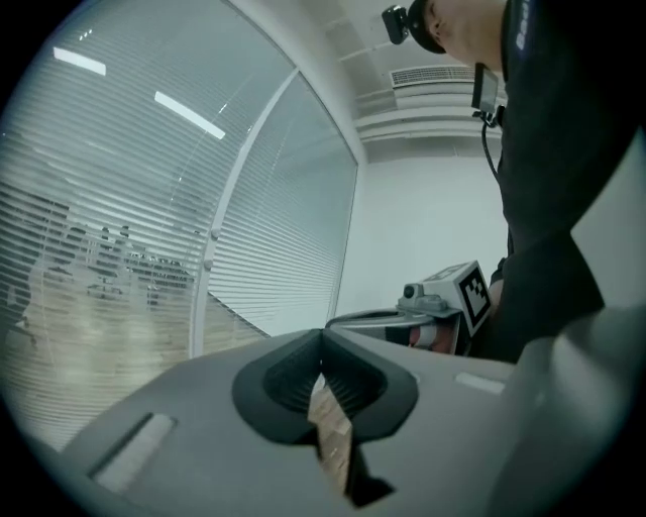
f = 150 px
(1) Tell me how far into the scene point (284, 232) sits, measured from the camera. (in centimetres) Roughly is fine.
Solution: 70
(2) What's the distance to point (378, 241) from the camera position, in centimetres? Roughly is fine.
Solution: 123
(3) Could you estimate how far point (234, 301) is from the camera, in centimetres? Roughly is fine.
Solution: 51
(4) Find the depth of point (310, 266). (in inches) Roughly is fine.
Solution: 35
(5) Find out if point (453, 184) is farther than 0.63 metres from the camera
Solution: yes
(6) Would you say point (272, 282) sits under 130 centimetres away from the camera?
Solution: yes
